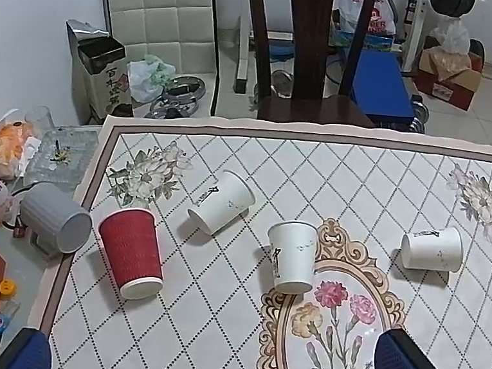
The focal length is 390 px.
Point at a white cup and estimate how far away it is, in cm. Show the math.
Pixel: (222, 203)
Edge pixels: (200, 230), (244, 181)
Apparent size = √((244 - 200)² + (230 - 181)²) = 66 px
Physical size ≈ 10.0 cm
Distance = focal length × physical size / apparent size = 390 × 10.0 / 66 = 59.1 cm
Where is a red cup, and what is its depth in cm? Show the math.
Pixel: (132, 252)
Edge pixels: (123, 210), (139, 299)
Apparent size = √((139 - 123)² + (299 - 210)²) = 90 px
Physical size ≈ 12.6 cm
Distance = focal length × physical size / apparent size = 390 × 12.6 / 90 = 54.6 cm
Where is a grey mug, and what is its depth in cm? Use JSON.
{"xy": [56, 218], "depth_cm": 55.7}
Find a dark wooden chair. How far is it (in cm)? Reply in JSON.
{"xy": [311, 37], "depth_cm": 117.8}
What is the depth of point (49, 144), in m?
0.743
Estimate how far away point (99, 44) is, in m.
1.086
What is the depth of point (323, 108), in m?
1.310
